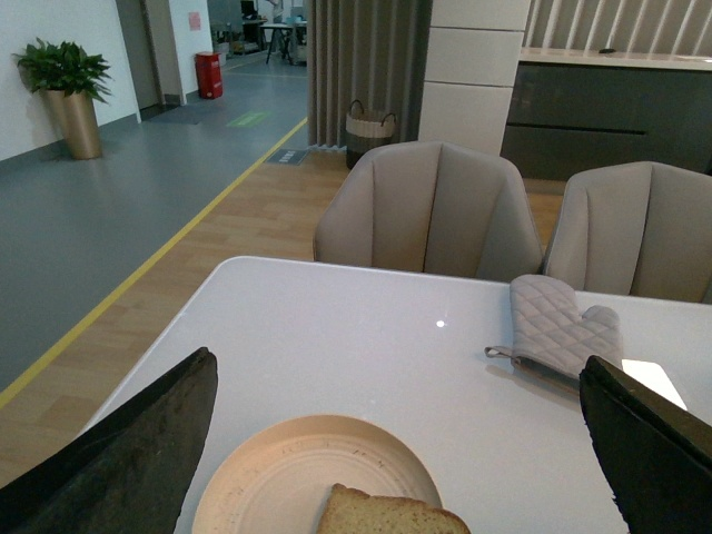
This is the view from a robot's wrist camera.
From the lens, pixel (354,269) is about 84.5 centimeters away.
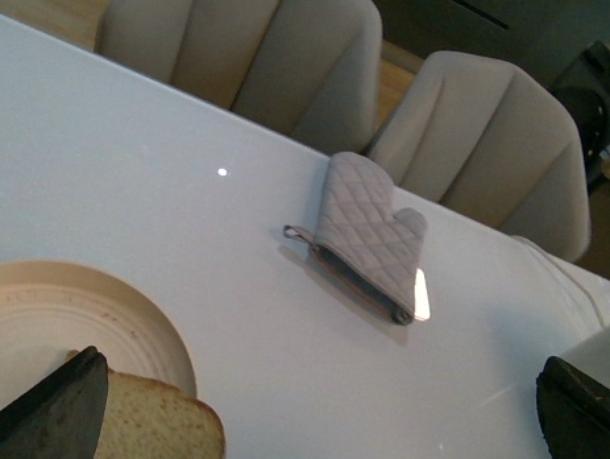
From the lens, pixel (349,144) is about 86.4 centimeters away.
